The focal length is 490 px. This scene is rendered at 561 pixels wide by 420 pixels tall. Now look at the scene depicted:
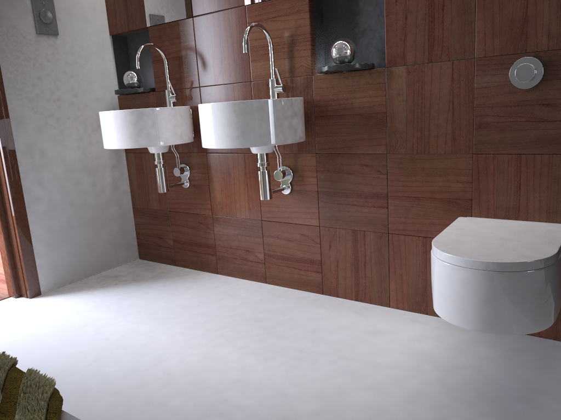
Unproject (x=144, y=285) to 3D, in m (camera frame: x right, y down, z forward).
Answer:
(-0.68, 0.38, 2.44)

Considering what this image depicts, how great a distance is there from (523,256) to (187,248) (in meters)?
1.80

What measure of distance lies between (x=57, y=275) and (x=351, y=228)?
1528 millimetres

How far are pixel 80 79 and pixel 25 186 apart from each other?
624 mm

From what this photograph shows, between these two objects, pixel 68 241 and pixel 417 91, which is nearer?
pixel 417 91

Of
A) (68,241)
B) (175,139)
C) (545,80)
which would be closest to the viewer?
(545,80)

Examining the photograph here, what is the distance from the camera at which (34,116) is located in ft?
7.63

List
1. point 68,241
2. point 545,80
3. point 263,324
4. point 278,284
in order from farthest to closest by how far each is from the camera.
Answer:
1. point 68,241
2. point 278,284
3. point 263,324
4. point 545,80

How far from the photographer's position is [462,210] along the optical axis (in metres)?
1.74

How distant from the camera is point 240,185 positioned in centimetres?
232

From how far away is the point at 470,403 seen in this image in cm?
135

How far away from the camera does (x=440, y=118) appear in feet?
5.64

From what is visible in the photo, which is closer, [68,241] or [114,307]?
[114,307]

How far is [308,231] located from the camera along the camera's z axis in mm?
2148

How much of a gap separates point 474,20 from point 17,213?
2100 mm

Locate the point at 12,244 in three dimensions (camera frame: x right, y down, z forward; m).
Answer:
(-1.29, 0.17, 2.34)

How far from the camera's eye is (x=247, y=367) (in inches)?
63.5

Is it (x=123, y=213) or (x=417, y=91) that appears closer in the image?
(x=417, y=91)

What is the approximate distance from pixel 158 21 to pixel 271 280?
1.39 m

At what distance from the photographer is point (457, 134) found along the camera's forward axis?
170 cm

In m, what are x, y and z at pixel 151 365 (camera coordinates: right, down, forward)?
(-0.44, 0.53, 1.67)

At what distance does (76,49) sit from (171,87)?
0.58 metres

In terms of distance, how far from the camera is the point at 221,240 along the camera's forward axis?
8.09ft
